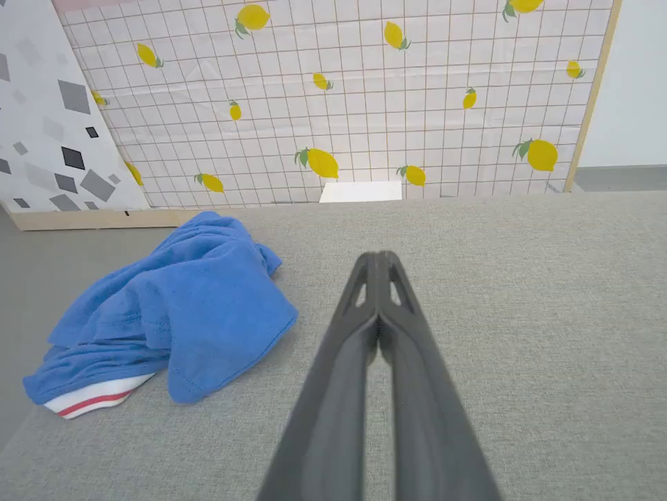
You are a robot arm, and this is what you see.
Can you tell how far the garment located at (178, 316) is from the camera in millimetres? Digits only. 239
What's the depth to the surface at (144, 110) in millimetres? Digits only. 891
Measure the garment located at (178, 316) to the surface at (144, 110), straight line. In millimetres, please. Digits only. 852
